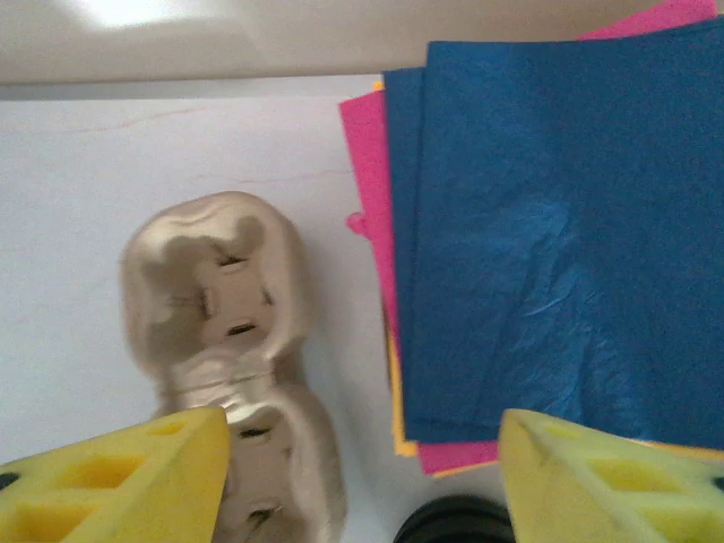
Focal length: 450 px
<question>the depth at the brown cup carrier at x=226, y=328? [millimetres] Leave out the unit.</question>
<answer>282</answer>
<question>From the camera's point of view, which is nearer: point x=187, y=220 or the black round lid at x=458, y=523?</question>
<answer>black round lid at x=458, y=523</answer>
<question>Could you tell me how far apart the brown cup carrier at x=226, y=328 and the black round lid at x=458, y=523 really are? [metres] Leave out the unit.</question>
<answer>0.172</answer>
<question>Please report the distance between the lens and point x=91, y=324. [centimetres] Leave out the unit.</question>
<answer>34.1</answer>
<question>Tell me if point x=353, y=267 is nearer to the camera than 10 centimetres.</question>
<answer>no</answer>
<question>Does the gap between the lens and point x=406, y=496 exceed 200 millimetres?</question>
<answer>yes</answer>
